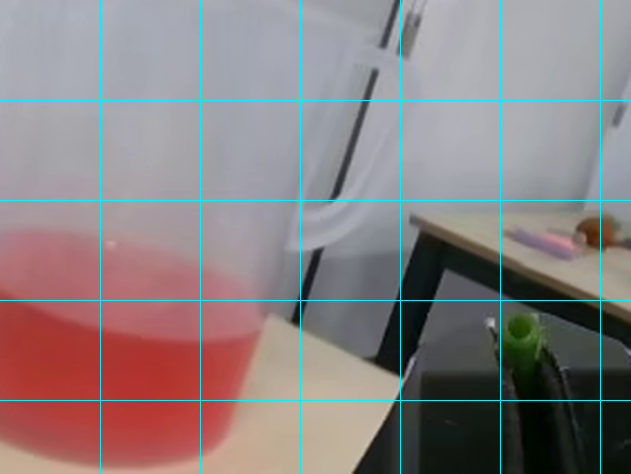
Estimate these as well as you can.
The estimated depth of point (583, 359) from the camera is 0.074 m.
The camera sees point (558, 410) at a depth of 0.069 m.
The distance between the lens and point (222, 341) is 0.512 m.
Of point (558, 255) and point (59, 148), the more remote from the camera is point (558, 255).
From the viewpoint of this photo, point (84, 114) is 0.456 m away.
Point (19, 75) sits 0.469 m from the camera.
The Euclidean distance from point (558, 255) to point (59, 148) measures 1.106 m.
